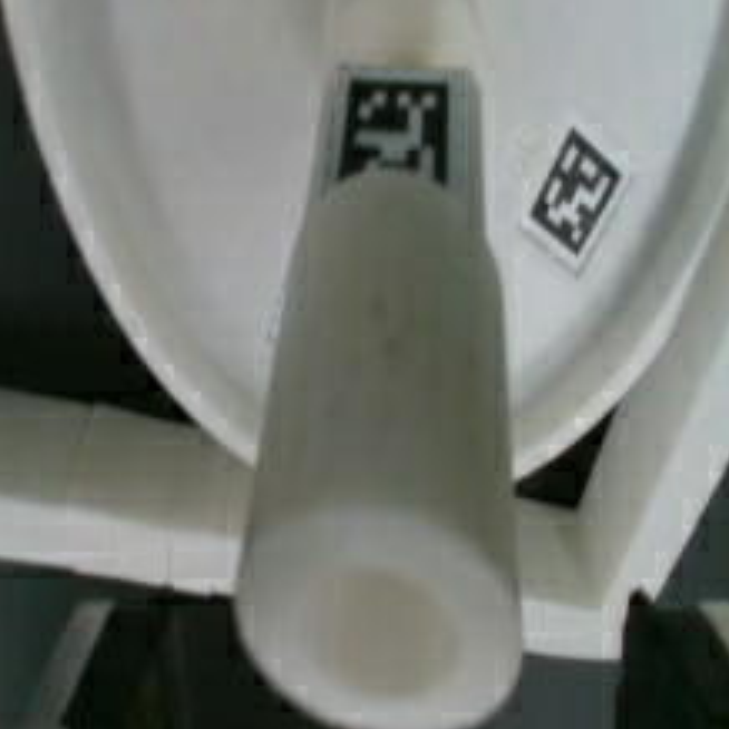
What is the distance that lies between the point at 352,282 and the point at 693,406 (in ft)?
0.452

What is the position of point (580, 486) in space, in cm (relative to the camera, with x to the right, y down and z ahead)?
(9.0, 2.9, 22.1)

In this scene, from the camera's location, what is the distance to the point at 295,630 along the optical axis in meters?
0.080

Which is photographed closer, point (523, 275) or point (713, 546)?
point (523, 275)

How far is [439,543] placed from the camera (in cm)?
6.8

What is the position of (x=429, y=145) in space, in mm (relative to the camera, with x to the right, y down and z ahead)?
(12, -23, 99)

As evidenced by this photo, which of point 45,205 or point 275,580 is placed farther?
point 45,205

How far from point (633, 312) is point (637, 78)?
45 millimetres

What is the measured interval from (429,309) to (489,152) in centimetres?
9.1

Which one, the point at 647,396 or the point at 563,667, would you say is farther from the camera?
the point at 563,667

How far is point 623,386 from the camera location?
17.9cm

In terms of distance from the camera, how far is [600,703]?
28.9 cm

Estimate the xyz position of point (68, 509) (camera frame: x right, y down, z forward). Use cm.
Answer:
(-10.5, 2.9, 18.8)

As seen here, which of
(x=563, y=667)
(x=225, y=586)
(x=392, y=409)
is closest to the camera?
(x=392, y=409)

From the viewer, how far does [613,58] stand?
0.149 meters

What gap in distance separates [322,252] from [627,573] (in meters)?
0.163

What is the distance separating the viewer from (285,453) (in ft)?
0.243

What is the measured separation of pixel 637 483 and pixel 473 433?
0.144 metres

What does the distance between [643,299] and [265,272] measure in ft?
0.410

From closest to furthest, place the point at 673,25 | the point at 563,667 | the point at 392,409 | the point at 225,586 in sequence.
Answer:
the point at 392,409, the point at 673,25, the point at 225,586, the point at 563,667

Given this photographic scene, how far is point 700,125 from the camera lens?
0.155 meters

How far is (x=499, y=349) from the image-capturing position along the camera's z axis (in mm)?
88

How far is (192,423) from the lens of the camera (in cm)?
20.8
